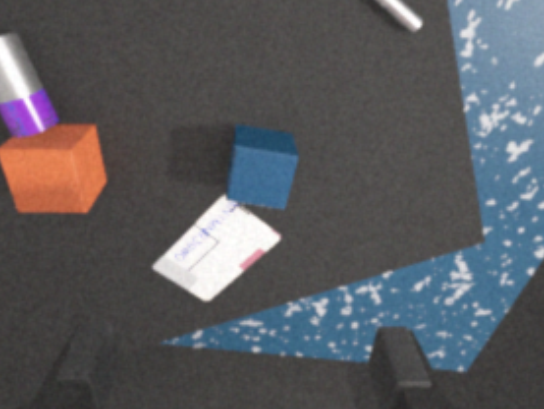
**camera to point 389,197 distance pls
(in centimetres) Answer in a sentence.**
I'd estimate 27.5 centimeters.

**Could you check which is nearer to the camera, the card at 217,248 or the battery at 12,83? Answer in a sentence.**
It looks like the battery is nearer.

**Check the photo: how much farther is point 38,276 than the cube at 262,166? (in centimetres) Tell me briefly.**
Roughly 7.8 centimeters farther from the camera.

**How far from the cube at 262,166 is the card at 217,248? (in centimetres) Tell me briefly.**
9.7 centimeters

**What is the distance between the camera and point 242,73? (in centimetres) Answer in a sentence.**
The camera is 22.4 centimeters from point 242,73.

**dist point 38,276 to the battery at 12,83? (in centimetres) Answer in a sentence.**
The distance is about 16.2 centimeters.

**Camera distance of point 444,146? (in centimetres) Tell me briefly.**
25.7 centimeters, roughly.

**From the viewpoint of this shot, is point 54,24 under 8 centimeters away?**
No.

